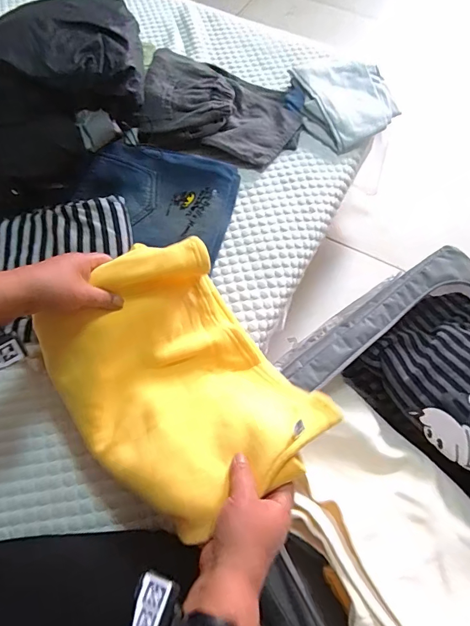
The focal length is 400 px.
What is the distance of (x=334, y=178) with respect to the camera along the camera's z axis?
0.76 metres

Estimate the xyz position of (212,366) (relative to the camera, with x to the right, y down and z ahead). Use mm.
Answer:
(-32, 70, 555)

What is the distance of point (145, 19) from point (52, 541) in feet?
3.68

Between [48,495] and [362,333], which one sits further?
[362,333]

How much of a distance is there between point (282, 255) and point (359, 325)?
0.17 m

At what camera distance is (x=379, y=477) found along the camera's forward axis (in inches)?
23.97

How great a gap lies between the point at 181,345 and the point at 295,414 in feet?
0.57

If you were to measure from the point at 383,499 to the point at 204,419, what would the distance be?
286 mm

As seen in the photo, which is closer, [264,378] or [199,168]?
[264,378]

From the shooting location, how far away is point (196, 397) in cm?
52.1

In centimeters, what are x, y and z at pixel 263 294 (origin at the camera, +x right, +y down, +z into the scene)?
(4.4, -3.2, 65.1)

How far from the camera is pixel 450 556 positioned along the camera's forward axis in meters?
0.55

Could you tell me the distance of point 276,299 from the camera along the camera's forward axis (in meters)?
0.66

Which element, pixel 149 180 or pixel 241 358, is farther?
pixel 149 180

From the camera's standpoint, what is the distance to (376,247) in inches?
48.79

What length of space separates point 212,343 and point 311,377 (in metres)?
0.17

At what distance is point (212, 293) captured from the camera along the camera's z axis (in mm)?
579

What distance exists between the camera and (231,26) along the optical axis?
2.999 feet

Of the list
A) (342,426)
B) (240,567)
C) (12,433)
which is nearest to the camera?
(240,567)

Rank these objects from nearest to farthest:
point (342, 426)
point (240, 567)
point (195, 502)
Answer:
1. point (240, 567)
2. point (195, 502)
3. point (342, 426)

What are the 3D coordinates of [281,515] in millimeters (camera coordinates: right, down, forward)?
(42, 190, 403)

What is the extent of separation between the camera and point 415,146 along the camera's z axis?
1.22 meters

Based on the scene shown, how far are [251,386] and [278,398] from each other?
0.04m
